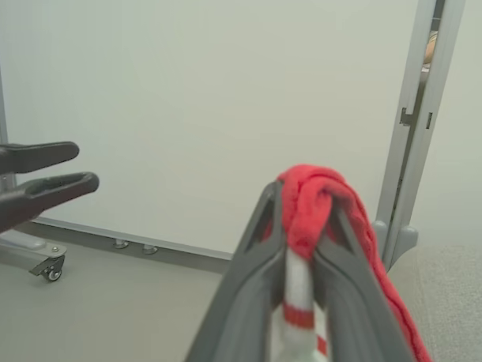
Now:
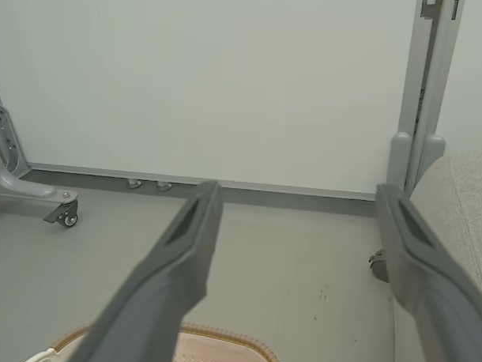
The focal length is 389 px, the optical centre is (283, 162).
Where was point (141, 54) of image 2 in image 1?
[150, 126]
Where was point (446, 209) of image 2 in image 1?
[410, 298]
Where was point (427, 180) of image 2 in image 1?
[398, 267]
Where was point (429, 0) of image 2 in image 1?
[407, 110]
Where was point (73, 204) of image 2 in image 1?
[60, 259]
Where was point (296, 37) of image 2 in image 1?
[291, 127]
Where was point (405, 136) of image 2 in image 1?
[382, 224]
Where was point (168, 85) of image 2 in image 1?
[170, 156]
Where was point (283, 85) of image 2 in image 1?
[275, 167]
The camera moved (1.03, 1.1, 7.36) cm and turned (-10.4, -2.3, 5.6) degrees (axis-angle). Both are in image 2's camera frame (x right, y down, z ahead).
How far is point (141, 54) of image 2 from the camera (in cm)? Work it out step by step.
Same point in image 1: (150, 126)
Lens distortion: small
Without the rotation = (150, 126) rotated by (10.4, 2.3, -5.6) degrees = (157, 67)
Parallax in x = 157 - 141 = 16 px
Pixels from centre = 157 - 283 = -126 px
Depth = (focal length · move right - pixels from centre · move ahead) / parallax = (389 · 1.03 - (-126) · 7.36) / 16 = (400.67 - (-927.36)) / 16 = 1328.03 / 16 = 83.0 cm
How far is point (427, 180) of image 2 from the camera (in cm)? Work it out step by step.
Same point in image 1: (398, 267)
Lens distortion: small
Without the rotation = (398, 267) rotated by (10.4, 2.3, -5.6) degrees = (418, 183)
Parallax in x = 418 - 427 = -9 px, too small to triangulate
Depth by eye ≈ 54.7 cm
